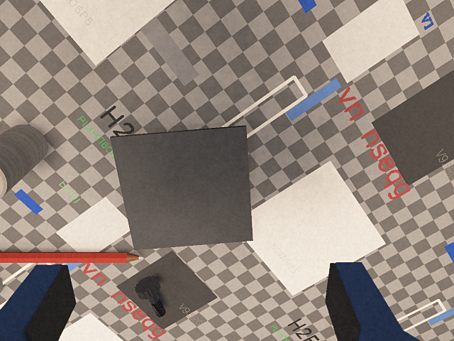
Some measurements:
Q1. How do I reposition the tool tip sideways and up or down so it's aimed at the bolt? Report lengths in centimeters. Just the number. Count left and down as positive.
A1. (5.0, 11.9)

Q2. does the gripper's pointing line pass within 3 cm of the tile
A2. No

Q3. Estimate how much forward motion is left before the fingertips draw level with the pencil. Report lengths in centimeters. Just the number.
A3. 13.5

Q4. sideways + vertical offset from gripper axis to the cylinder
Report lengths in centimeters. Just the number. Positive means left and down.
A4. (11.4, -0.4)

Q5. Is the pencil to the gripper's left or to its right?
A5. left

